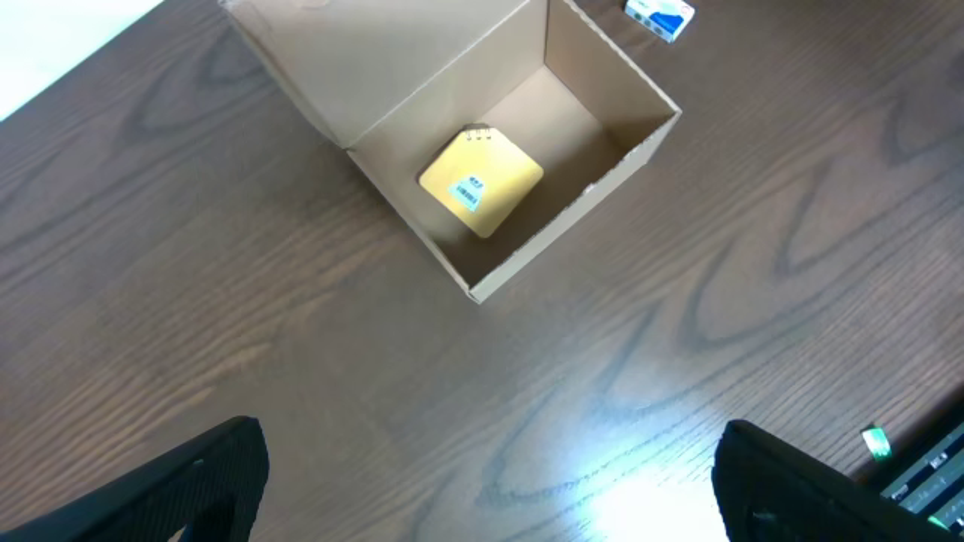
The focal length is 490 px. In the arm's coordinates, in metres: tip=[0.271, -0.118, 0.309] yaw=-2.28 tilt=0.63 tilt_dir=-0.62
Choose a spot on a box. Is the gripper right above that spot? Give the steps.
Box: pixel (396, 70)
Spot straight below the gripper: (508, 377)
Gap right in the picture ≈ -0.078 m
Gap up in the picture ≈ 0.219 m
Picture right, in the arm's axes = (cos(yaw), sin(yaw)) = (cos(-2.28), sin(-2.28)) = (-0.651, -0.759)
Picture up, in the arm's axes = (-sin(yaw), cos(yaw)) = (0.759, -0.651)
Move = gap right · picture right + gap up · picture up = -0.078 · (-0.651, -0.759) + 0.219 · (0.759, -0.651) = (0.217, -0.083) m
Target = tip + move = (0.271, -0.118) + (0.217, -0.083) = (0.488, -0.201) m
Length of the move = √(0.217² + (-0.083)²) = 0.232 m
Lined up (within 0.02 m)? 0.232 ≥ 0.02, so no
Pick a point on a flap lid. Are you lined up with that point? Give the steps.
Flap lid: pixel (353, 51)
Spot straight below the gripper: (508, 377)
Gap right in the picture ≈ -0.112 m
Gap up in the picture ≈ 0.238 m
Picture right, in the arm's axes = (cos(yaw), sin(yaw)) = (cos(-2.28), sin(-2.28)) = (-0.651, -0.759)
Picture up, in the arm's axes = (-sin(yaw), cos(yaw)) = (0.759, -0.651)
Move = gap right · picture right + gap up · picture up = -0.112 · (-0.651, -0.759) + 0.238 · (0.759, -0.651) = (0.254, -0.070) m
Target = tip + move = (0.271, -0.118) + (0.254, -0.070) = (0.525, -0.188) m
Length of the move = √(0.254² + (-0.070)²) = 0.263 m
Lined up (within 0.02 m)? 0.263 ≥ 0.02, so no
